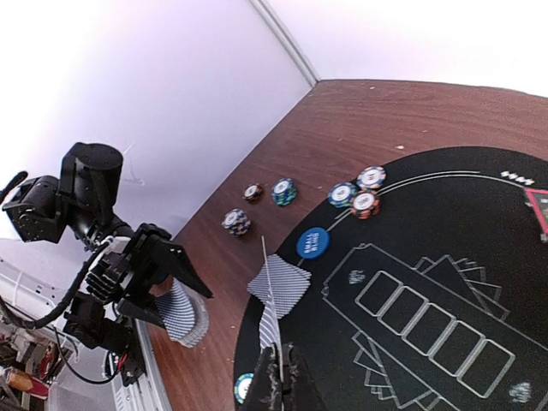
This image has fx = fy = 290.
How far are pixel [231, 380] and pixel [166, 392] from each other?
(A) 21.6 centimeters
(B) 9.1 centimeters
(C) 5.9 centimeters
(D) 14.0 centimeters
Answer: (D)
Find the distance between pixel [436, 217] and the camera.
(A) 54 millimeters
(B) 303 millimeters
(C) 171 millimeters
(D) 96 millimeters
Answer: (B)
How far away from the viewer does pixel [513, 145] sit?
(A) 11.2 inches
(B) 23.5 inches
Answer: (A)
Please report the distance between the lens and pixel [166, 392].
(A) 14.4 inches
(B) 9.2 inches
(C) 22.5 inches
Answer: (A)
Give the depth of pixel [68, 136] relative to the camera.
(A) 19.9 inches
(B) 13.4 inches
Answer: (A)
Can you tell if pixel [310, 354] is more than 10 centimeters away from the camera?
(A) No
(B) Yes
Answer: (B)
